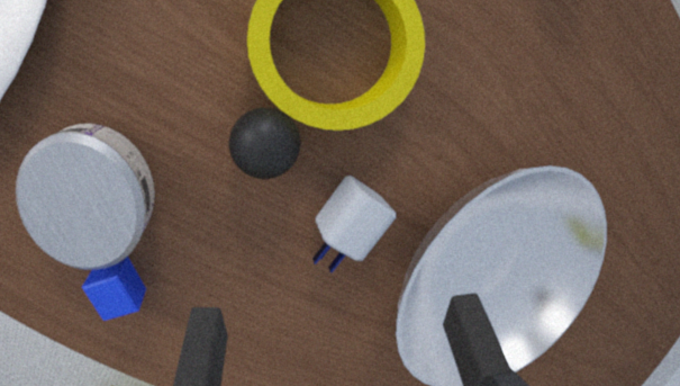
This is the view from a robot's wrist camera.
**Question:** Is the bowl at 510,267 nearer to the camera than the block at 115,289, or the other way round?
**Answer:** block

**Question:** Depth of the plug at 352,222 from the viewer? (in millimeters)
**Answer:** 221

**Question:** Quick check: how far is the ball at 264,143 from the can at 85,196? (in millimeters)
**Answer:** 104

